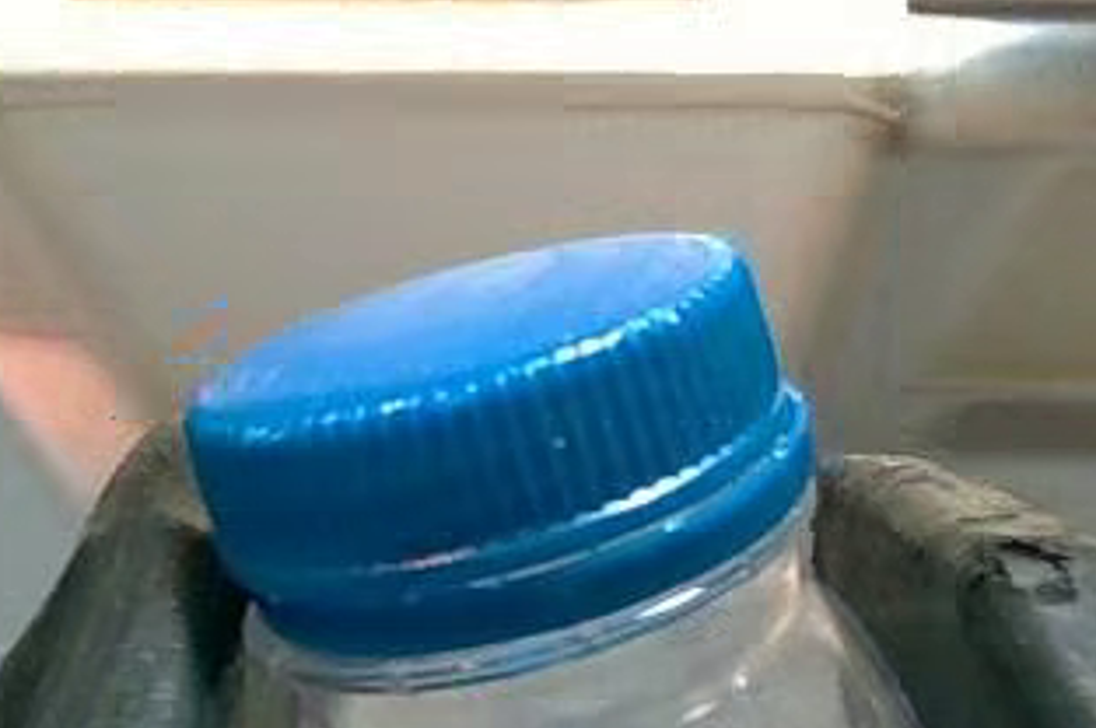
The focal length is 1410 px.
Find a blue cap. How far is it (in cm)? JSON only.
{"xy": [505, 400], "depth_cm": 6.5}
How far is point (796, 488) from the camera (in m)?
0.07
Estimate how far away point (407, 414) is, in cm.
6.5
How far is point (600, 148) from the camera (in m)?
0.44
